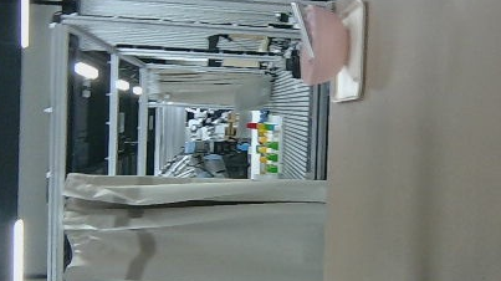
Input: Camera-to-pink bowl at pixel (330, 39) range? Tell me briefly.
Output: 1337 mm, roughly.
